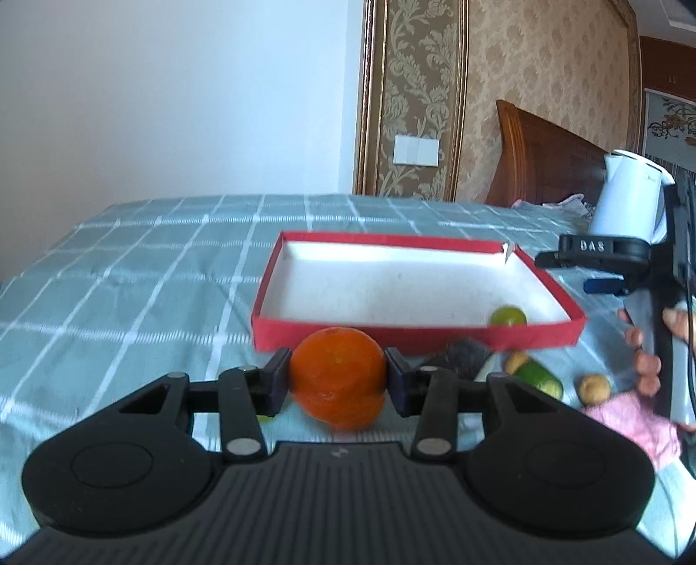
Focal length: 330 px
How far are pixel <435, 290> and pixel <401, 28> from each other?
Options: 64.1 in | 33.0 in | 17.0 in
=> 33.0 in
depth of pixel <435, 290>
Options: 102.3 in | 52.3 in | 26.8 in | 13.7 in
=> 13.7 in
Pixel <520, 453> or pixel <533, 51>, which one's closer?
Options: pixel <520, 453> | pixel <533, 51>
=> pixel <520, 453>
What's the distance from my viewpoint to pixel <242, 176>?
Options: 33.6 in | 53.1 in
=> 33.6 in
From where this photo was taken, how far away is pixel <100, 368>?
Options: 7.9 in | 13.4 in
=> 7.9 in
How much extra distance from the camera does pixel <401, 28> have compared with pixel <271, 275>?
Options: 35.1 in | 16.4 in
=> 16.4 in
